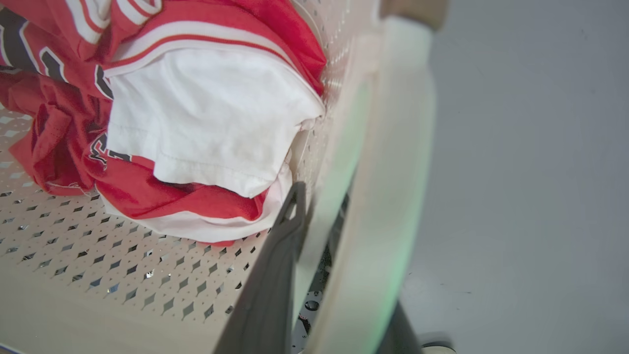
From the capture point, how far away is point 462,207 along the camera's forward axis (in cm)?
46.5

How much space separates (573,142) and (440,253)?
0.312m

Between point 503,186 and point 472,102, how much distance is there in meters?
0.172

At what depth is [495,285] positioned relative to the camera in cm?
50.8

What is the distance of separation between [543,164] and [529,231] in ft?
0.451

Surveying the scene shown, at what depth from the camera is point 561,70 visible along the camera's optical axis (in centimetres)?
37.4

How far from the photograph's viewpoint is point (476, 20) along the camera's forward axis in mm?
362

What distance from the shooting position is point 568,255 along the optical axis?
471mm

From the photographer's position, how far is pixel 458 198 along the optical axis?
461 millimetres

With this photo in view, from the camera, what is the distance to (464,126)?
0.418m

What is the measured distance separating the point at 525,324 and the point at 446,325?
7.08 inches

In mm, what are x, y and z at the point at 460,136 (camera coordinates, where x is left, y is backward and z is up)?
(-262, -425, 68)

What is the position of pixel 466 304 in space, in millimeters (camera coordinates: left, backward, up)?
(-344, -528, -289)

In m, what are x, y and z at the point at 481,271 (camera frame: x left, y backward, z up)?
(-0.357, -0.500, -0.204)

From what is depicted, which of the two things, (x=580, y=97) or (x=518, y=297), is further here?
(x=518, y=297)

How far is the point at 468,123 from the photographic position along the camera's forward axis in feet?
1.365

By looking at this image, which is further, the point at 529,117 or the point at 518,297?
the point at 518,297

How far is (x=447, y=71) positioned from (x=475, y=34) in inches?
2.59

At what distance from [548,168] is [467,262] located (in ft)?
0.764

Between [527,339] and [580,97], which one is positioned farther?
[527,339]

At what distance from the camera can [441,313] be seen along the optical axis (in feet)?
1.788
